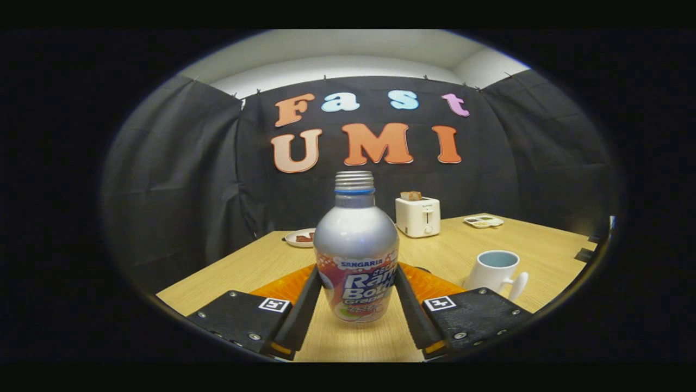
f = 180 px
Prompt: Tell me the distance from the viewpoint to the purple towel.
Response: Not in the image.

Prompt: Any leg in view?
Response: No.

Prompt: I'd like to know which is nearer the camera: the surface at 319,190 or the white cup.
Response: The white cup.

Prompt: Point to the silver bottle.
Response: 355,239

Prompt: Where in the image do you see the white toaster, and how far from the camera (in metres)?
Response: 417,215, 0.585 metres

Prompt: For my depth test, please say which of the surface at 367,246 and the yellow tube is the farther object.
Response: No yellow tube visible.

